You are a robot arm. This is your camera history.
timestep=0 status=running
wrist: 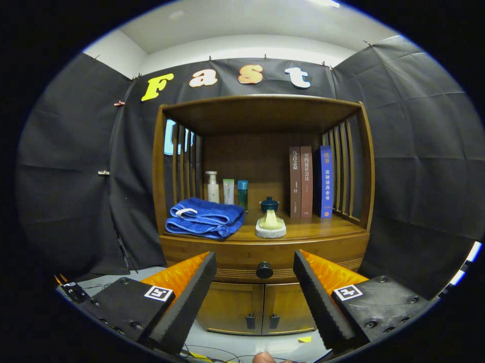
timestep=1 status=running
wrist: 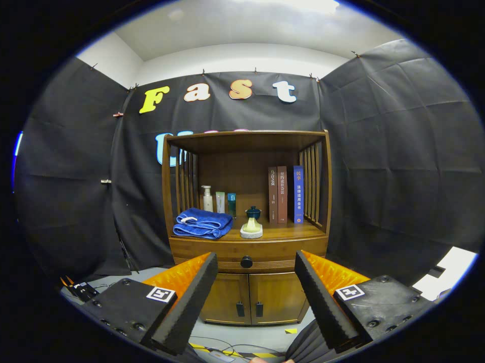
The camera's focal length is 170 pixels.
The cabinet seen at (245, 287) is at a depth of 48.9cm.
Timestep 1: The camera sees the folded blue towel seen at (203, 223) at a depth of 53.2cm.
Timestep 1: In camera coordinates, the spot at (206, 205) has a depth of 74.2cm.
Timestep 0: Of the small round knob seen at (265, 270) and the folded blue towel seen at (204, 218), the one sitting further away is the folded blue towel.
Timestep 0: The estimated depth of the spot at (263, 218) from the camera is 41.7cm.
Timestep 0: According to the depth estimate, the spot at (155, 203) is 36.8cm from the camera.
